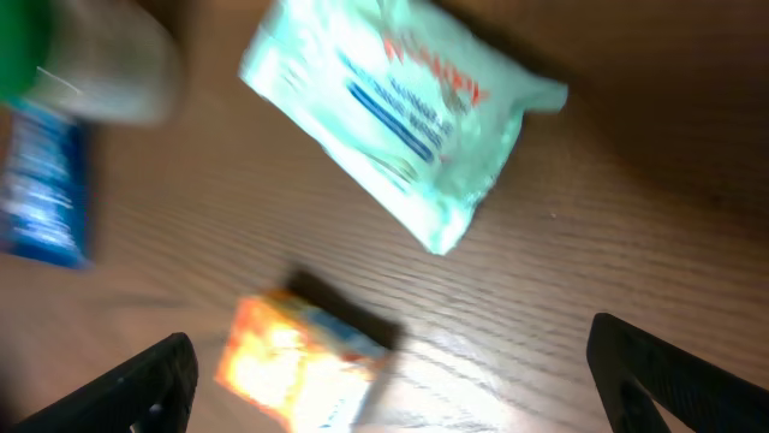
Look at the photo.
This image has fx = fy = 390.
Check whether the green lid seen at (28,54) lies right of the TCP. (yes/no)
no
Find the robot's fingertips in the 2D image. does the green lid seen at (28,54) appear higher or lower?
higher
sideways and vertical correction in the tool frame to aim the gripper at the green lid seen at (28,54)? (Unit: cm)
left: 15.5cm, up: 6.5cm
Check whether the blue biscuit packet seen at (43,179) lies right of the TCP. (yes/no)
no
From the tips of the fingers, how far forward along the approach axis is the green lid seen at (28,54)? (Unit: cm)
~11.1cm
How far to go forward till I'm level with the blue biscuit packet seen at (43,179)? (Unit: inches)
~7.0in
